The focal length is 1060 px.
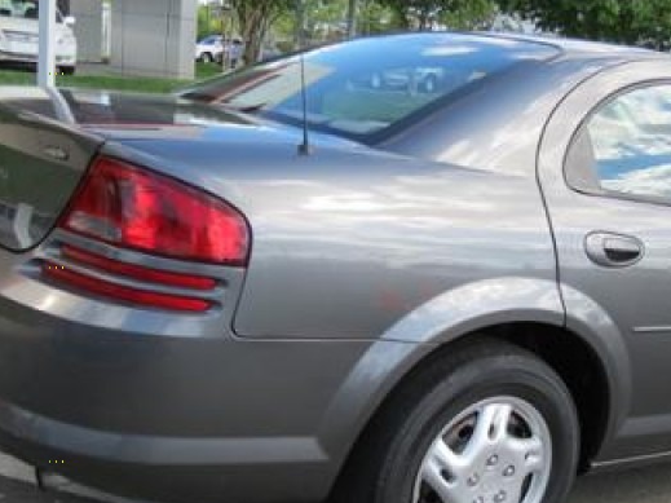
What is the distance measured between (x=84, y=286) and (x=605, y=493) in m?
2.19

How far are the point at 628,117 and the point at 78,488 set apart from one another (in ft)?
6.87

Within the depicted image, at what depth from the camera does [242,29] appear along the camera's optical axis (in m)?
22.4

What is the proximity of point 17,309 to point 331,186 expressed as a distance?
2.62 ft

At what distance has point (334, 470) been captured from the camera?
8.87 ft

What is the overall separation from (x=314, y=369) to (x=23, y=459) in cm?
75

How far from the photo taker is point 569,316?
9.54 feet

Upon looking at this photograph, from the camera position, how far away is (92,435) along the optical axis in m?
2.50

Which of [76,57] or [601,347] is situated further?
[76,57]

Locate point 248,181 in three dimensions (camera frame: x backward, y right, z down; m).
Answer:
(-2.55, -0.20, -0.16)

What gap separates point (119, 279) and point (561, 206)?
123cm

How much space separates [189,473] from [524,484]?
3.45 ft

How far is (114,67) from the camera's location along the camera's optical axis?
23963 mm

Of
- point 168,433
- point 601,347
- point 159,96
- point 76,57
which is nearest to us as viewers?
point 168,433

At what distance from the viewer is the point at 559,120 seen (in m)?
3.05

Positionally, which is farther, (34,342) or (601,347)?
(601,347)

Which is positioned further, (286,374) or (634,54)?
(634,54)

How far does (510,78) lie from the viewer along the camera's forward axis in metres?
3.13

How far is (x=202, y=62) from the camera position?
39.4 metres

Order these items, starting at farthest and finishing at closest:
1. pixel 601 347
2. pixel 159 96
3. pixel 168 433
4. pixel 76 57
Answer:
1. pixel 76 57
2. pixel 159 96
3. pixel 601 347
4. pixel 168 433

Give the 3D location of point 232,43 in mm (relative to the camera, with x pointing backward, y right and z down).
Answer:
(-30947, -2887, -5898)

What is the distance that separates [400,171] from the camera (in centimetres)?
277

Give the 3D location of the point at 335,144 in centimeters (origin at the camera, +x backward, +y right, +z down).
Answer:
(-288, 0, -29)
